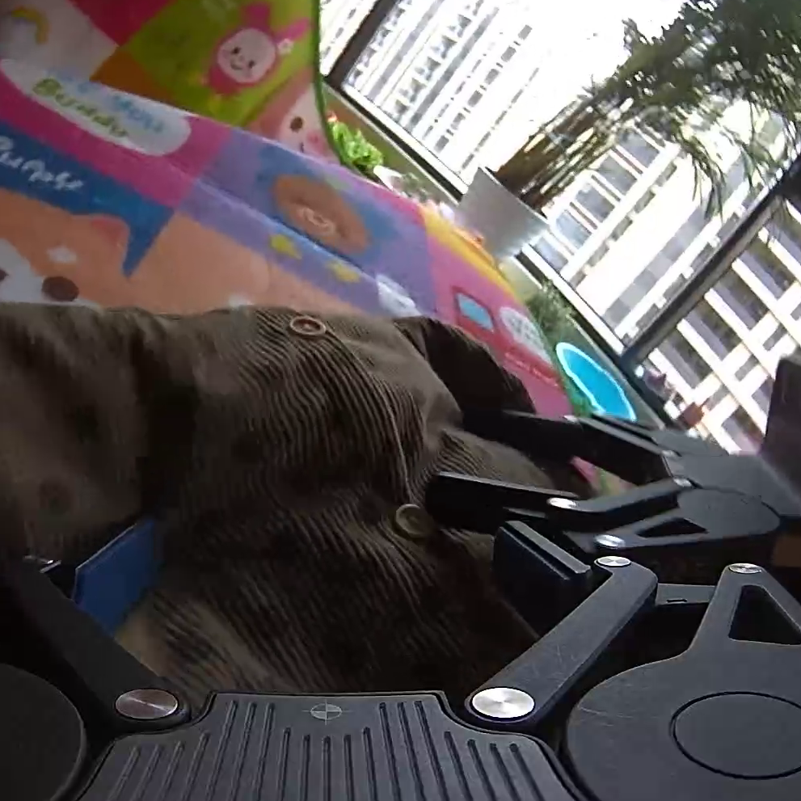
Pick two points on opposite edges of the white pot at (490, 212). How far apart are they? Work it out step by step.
Physical size ≈ 26.7 cm
Edge pixels: (465, 192), (526, 244)
Size in pixels = sqrt((526 - 465)^2 + (244 - 192)^2) = 80 px
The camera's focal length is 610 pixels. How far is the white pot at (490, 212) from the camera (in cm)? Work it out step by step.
Depth = focal length * physical size / size in pixels = 610 * 26.7 / 80 = 203.6 cm
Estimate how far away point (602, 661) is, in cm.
7.2
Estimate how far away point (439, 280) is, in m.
0.477
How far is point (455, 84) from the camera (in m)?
2.461
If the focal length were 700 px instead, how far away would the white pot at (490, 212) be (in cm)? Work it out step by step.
Depth = focal length * physical size / size in pixels = 700 * 26.7 / 80 = 233.6 cm
